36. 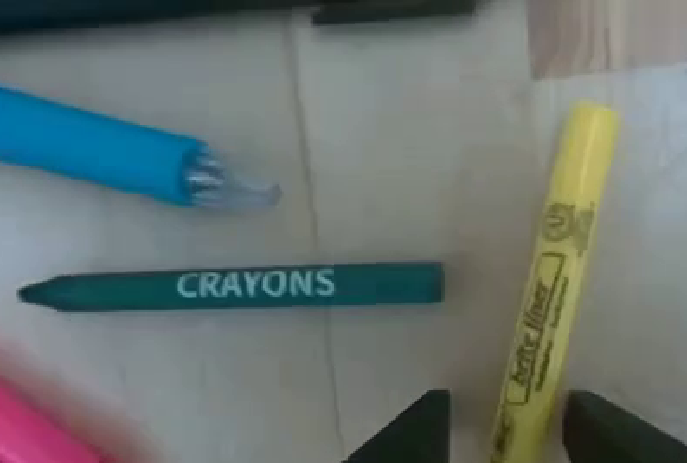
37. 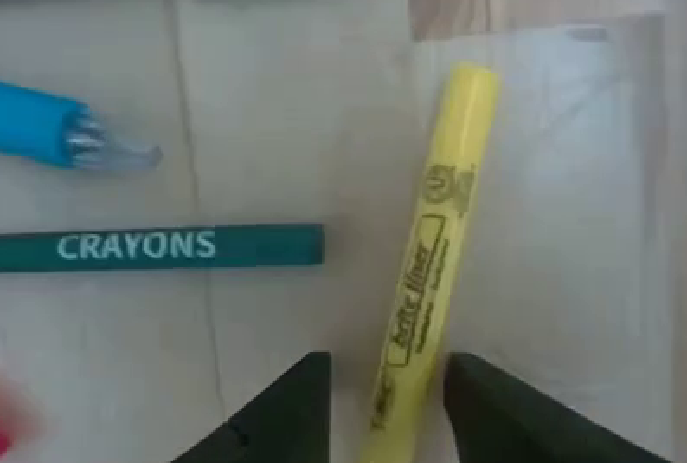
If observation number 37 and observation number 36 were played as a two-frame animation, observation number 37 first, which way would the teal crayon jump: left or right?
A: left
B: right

B

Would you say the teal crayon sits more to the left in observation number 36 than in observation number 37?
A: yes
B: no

B

